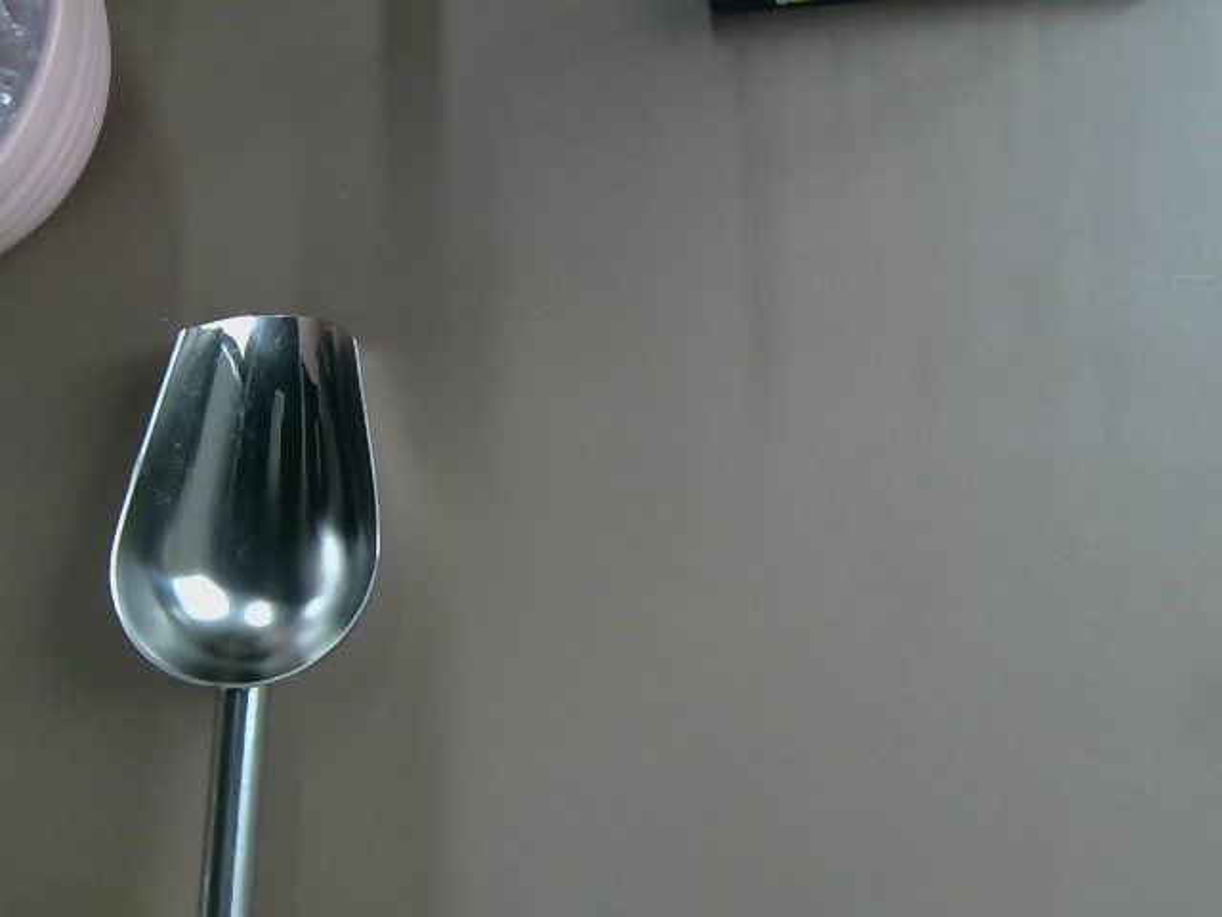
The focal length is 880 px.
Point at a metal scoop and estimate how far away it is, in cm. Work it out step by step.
Pixel: (243, 558)
Edges: (111, 575), (339, 639)
Size in the image = sqrt((339 - 111)**2 + (639 - 575)**2) = 237 px
Physical size ~ 8.7 cm
Depth = focal length * physical size / size in the image = 880 * 8.7 / 237 = 32.3 cm
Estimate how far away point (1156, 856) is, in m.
0.39
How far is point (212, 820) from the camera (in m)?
0.32
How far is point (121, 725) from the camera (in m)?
0.36
